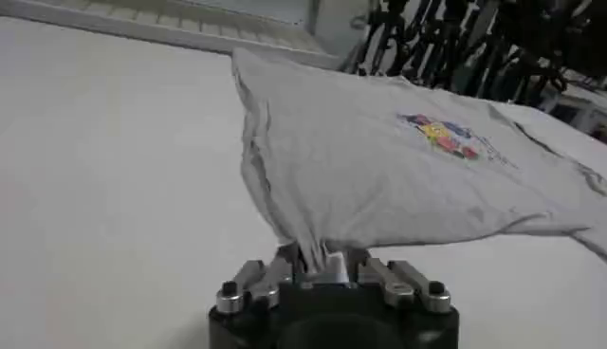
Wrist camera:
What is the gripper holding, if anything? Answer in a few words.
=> A piece of grey fabric
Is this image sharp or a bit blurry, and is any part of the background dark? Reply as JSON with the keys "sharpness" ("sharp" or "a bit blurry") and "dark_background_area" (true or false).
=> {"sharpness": "a bit blurry", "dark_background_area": true}
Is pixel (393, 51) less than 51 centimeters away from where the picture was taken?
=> No.
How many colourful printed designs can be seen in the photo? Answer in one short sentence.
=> There is one colourful printed design.
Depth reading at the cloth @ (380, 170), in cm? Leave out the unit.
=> 36.6
